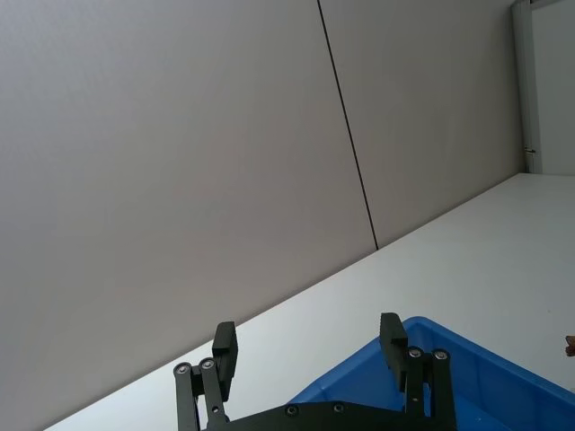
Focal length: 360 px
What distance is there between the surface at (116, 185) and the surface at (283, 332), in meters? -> 0.300
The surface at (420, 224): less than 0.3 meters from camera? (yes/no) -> No
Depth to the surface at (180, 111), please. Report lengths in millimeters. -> 473
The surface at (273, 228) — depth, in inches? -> 21.8
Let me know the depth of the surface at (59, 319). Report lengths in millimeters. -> 431
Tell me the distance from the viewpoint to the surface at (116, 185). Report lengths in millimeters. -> 449
